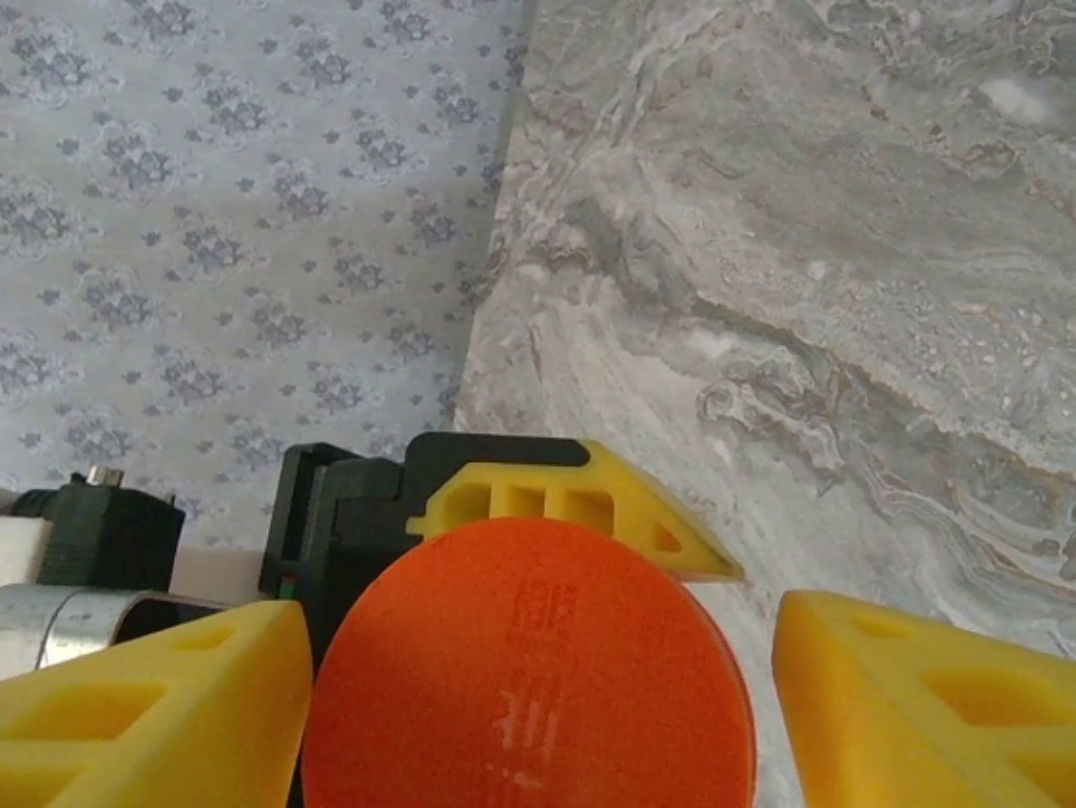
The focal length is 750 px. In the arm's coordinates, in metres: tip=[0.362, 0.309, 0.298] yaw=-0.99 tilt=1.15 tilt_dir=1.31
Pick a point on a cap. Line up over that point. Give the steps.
Cap: pixel (528, 703)
Spot straight below the gripper: (542, 632)
Gap right in the image ≈ 0.009 m
Gap up in the image ≈ -0.007 m
Image right, in the arm's axes = (cos(yaw), sin(yaw)) = (cos(-0.99), sin(-0.99)) = (0.549, -0.836)
Image up, in the arm's axes = (-sin(yaw), cos(yaw)) = (0.836, 0.549)
Move = gap right · image right + gap up · image up = 0.009 · (0.549, -0.836) + (-0.007) · (0.836, 0.549) = (-0.001, -0.011) m
Target = tip + move = (0.362, 0.309) + (-0.001, -0.011) = (0.361, 0.298) m
Length of the move = √((-0.001)² + (-0.011)²) = 0.011 m
Lined up to begin with (within 0.02 m)? 0.011 < 0.02, so yes
